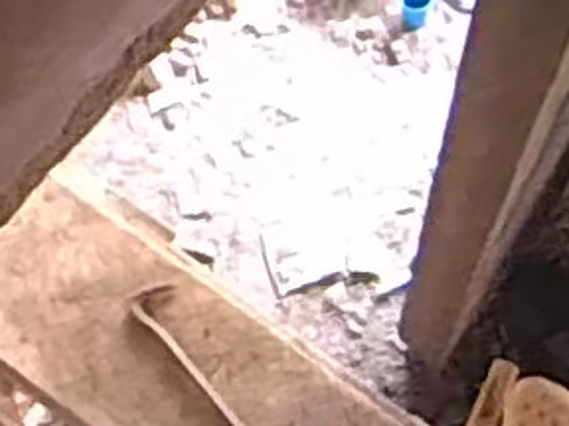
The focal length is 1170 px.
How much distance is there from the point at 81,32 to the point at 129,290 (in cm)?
107.8

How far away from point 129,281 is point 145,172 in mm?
1011

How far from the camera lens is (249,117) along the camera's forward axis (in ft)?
8.107

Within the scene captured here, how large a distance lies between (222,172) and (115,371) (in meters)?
1.051

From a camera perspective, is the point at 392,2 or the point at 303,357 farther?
the point at 392,2

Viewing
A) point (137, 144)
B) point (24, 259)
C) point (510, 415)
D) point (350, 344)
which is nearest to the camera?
point (510, 415)

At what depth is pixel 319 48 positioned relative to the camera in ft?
8.188

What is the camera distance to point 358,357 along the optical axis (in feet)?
7.203

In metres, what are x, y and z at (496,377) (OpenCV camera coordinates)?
(0.242, 0.188, 1.324)

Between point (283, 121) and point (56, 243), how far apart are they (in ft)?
3.571

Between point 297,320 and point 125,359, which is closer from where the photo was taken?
point 125,359

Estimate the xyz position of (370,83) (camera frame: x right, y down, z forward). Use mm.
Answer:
(182, -274, 2482)

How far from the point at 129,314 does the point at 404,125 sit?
1.184 m

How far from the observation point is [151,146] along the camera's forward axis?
8.022ft

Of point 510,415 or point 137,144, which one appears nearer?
point 510,415

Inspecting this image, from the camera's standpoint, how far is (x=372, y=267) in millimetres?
2302

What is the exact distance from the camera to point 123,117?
7.947ft

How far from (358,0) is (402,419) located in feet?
4.371

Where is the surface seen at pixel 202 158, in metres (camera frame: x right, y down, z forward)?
(-0.171, -0.113, 2.435)

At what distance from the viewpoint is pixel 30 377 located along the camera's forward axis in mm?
1419

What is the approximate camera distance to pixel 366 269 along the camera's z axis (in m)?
2.302

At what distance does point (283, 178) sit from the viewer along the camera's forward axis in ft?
7.968

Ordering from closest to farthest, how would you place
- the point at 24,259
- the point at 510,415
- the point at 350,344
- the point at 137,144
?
the point at 510,415 < the point at 24,259 < the point at 350,344 < the point at 137,144
